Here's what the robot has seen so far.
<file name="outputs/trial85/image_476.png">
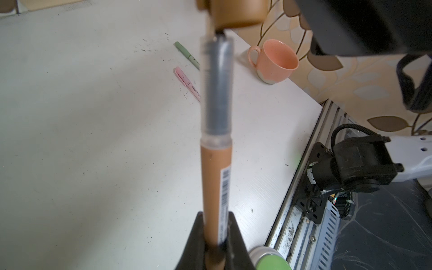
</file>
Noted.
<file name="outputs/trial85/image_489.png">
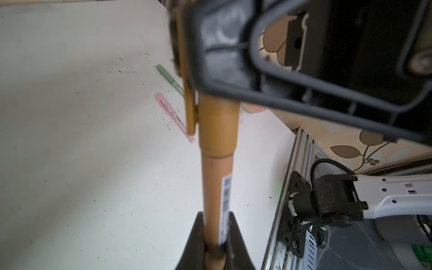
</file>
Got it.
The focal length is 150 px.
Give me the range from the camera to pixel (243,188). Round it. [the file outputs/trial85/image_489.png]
0.36 m

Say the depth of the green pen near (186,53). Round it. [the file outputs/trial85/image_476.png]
0.42 m

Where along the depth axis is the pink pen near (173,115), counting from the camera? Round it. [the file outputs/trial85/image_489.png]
0.36 m

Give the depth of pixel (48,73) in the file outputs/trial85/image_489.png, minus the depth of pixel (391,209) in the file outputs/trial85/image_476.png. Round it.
-0.12 m

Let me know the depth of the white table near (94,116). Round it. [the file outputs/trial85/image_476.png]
0.29 m

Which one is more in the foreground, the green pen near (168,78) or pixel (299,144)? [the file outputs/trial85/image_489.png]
the green pen near (168,78)

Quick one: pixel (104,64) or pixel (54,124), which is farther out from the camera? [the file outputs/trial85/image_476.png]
pixel (104,64)

